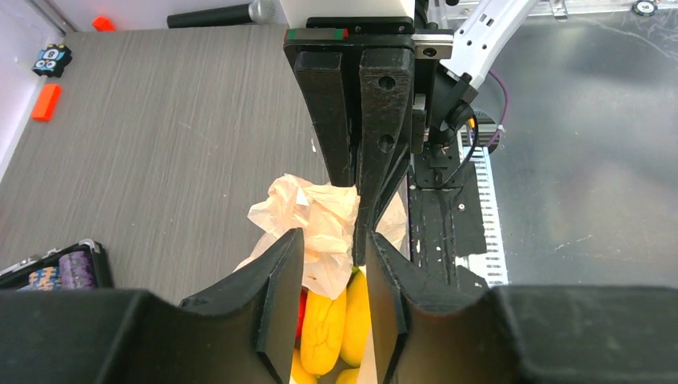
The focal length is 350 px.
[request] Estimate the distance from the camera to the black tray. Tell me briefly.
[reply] Its depth is about 49.0 cm.
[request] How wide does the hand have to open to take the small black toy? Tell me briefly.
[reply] Just about 6.0 cm.
